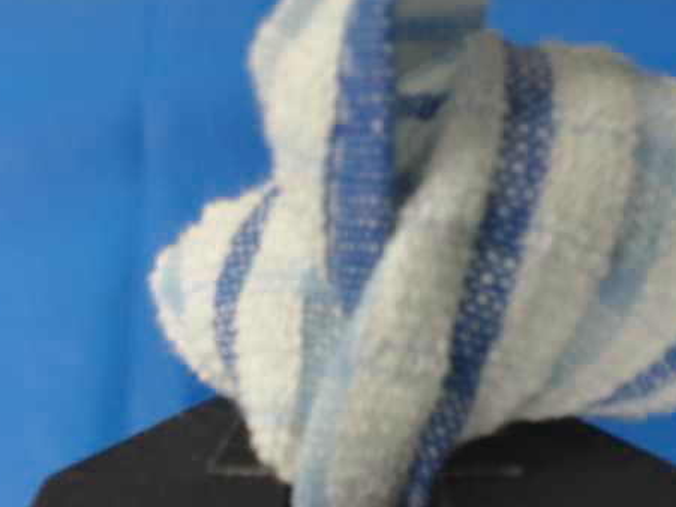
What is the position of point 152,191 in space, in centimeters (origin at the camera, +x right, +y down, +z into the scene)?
(-7.4, -2.5, 39.5)

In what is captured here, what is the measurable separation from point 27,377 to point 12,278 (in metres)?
0.044

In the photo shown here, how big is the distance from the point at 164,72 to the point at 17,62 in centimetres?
6.7

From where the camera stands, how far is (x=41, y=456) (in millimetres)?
334

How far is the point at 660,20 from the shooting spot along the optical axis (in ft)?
1.415

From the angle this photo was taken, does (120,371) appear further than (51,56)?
No

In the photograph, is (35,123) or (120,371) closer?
(120,371)

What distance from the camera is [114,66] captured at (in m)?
0.435

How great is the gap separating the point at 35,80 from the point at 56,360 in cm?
14.2

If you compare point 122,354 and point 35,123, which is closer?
point 122,354

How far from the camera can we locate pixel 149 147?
16.05 inches

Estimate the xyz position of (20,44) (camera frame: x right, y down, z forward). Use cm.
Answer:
(-14.2, -9.3, 44.7)

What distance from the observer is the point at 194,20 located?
0.449m

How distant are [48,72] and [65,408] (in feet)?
0.540

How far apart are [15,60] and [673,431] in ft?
1.038

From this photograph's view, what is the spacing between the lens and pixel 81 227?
38.7cm

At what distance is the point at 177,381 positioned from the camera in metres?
0.346

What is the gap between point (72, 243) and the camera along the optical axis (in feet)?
1.257

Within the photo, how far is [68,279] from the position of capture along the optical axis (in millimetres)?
374

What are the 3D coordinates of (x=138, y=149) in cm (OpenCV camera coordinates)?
(-8.2, -4.3, 40.8)
